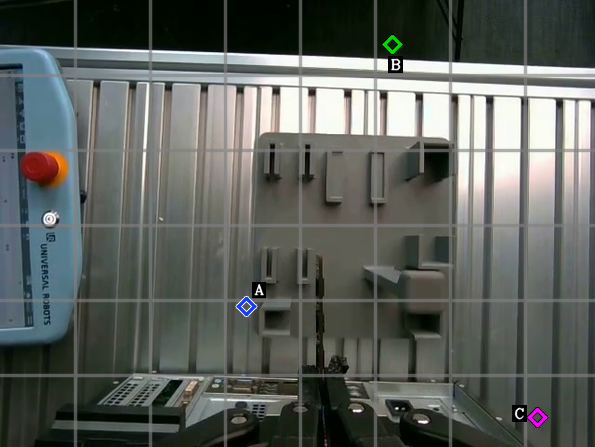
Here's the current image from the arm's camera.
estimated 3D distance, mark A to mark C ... 34 cm
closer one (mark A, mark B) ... mark A
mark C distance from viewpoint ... 40 cm
